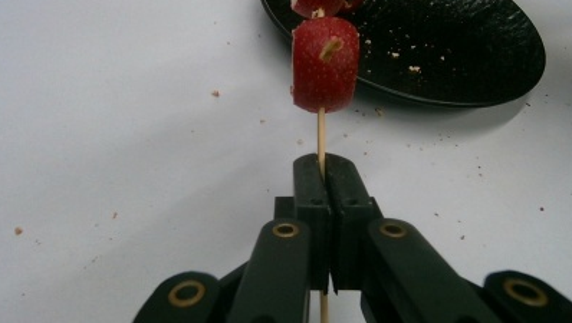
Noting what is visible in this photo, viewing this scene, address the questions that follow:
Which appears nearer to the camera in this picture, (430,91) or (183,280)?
(183,280)

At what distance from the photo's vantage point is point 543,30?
0.278m

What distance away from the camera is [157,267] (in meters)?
0.123

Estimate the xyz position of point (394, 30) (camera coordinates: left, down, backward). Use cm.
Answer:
(-8.0, -9.6, -22.7)

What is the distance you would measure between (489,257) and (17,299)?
194 millimetres

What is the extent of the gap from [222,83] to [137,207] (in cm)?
8.6

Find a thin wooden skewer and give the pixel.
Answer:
[319, 134]

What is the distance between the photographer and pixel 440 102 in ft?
0.549

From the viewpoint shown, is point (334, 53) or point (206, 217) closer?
point (334, 53)

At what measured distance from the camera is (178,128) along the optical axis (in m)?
0.162

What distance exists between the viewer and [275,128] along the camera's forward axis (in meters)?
0.171

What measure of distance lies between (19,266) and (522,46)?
0.314 meters

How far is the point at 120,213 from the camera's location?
5.26 inches

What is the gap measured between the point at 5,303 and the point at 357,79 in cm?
17.6

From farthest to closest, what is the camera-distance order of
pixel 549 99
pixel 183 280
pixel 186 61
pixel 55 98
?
pixel 549 99, pixel 186 61, pixel 55 98, pixel 183 280

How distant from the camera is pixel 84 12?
0.670ft

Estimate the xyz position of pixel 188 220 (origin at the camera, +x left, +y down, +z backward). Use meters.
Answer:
(0.042, 0.026, -0.136)

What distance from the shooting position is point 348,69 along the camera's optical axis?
0.277 ft
